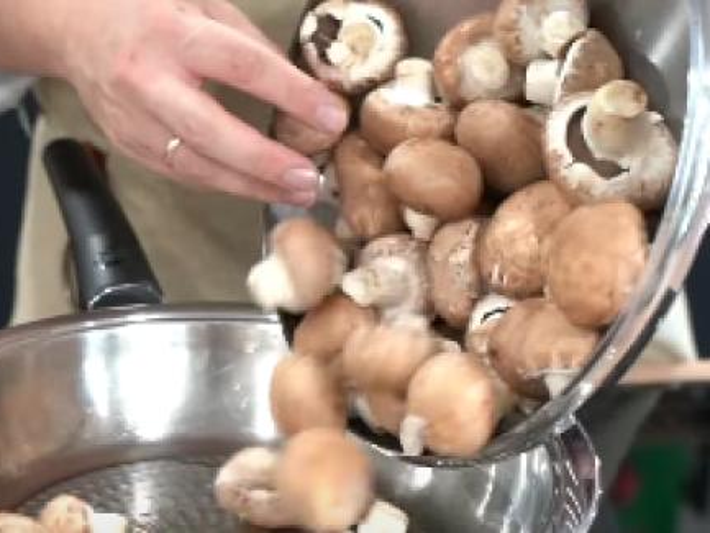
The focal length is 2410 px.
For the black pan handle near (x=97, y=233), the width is 28 mm.
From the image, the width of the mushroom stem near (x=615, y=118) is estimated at 22 mm.
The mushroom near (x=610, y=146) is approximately 50 mm in width.
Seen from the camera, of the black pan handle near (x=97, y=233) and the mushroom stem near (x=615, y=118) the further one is the black pan handle.
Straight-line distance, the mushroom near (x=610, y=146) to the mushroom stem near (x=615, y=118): 11 mm.
